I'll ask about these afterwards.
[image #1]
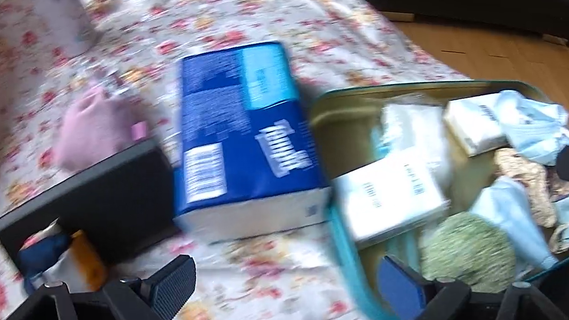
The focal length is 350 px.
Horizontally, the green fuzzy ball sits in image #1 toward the right.
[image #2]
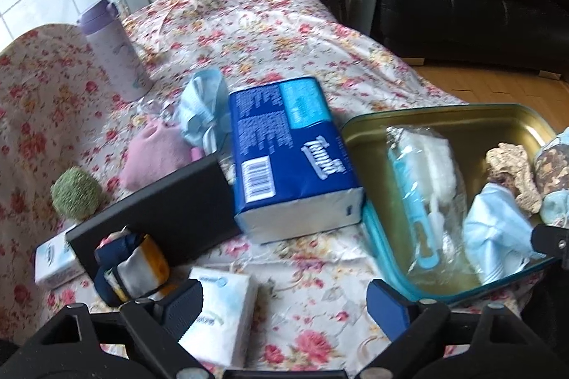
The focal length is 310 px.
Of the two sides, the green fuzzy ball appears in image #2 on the left.
